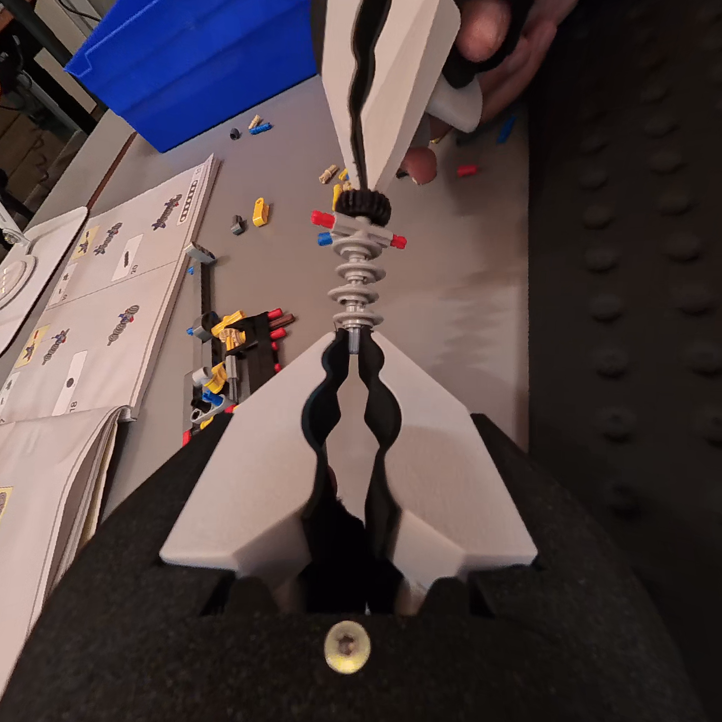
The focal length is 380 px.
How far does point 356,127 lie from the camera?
0.14m

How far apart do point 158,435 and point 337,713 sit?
224 mm

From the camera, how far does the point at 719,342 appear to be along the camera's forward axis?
11.6 centimetres

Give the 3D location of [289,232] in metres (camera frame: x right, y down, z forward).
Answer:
(-0.052, -0.089, 0.274)

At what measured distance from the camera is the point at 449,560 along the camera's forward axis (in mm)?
63

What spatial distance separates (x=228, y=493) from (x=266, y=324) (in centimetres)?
16.2

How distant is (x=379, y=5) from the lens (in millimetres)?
158

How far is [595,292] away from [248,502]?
0.14 metres

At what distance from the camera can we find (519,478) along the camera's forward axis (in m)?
0.08

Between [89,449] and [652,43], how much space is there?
0.36m

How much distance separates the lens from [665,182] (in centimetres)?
15.0

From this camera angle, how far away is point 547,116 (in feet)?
0.65

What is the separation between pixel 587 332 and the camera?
0.442 feet

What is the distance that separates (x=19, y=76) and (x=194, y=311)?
2297 mm

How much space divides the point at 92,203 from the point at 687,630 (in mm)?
642

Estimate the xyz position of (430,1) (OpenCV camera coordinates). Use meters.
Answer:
(0.021, -0.113, 0.129)

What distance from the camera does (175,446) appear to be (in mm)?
218

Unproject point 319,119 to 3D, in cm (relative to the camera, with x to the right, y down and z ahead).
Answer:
(-3.8, -20.4, 33.7)
